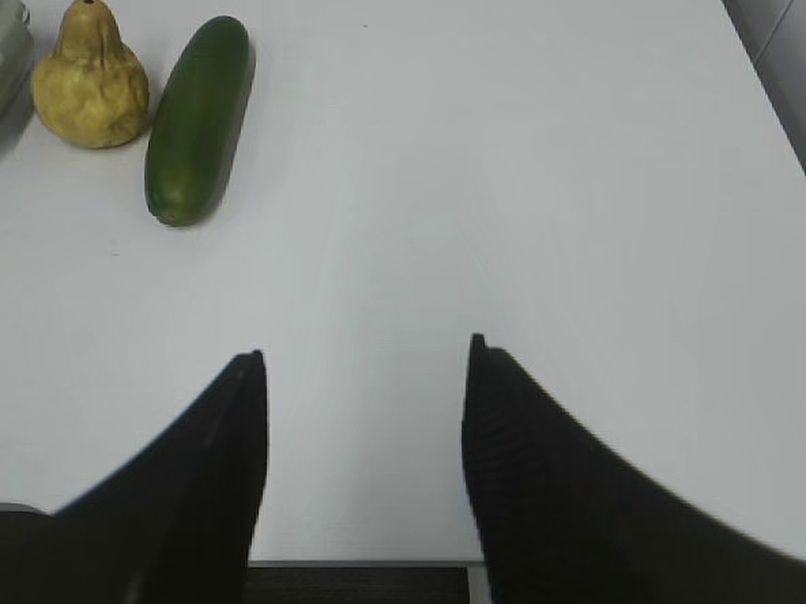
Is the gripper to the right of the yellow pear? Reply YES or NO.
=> YES.
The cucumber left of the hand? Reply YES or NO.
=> YES.
